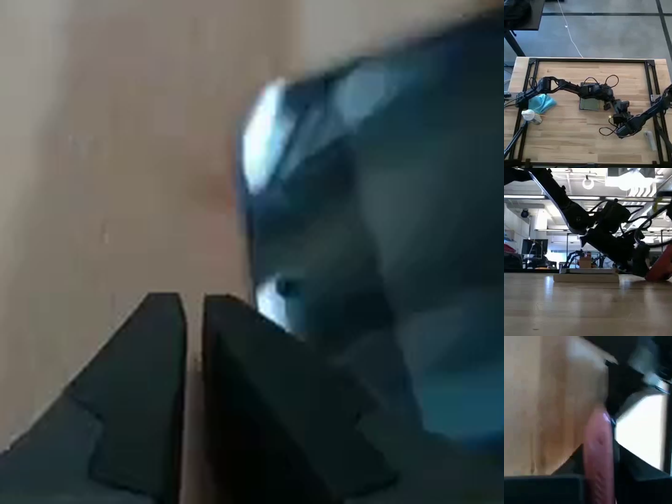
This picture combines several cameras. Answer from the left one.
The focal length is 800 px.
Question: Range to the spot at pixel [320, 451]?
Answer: Depth: 67mm.

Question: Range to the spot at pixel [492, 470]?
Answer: Depth: 66mm.

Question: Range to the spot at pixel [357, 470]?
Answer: Depth: 64mm.

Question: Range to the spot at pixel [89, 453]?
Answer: Depth: 63mm.

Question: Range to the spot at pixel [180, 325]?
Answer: Depth: 95mm.

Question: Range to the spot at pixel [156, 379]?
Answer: Depth: 78mm.

